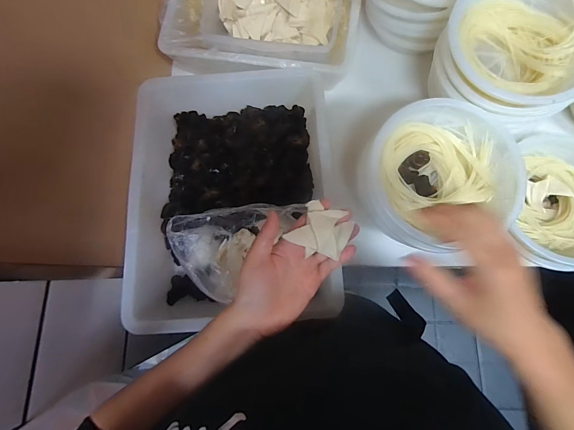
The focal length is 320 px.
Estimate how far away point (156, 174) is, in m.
0.447
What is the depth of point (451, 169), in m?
0.401
